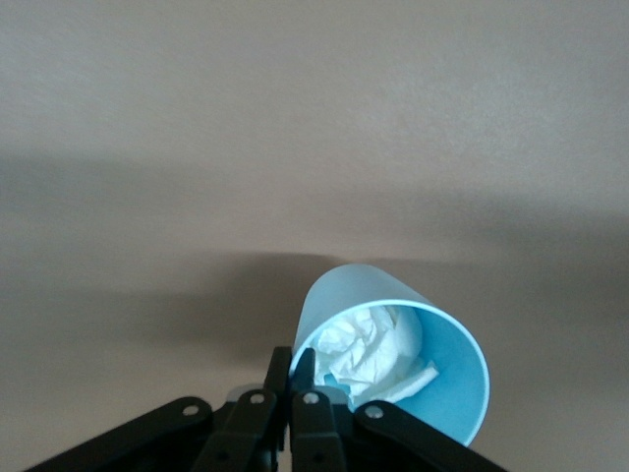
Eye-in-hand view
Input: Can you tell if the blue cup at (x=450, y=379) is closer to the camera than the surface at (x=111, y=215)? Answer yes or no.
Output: yes
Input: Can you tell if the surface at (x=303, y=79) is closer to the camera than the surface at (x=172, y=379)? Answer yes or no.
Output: yes
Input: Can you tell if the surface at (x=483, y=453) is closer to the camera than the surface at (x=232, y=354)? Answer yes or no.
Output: no
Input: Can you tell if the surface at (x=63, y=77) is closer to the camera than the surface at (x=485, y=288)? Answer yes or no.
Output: yes
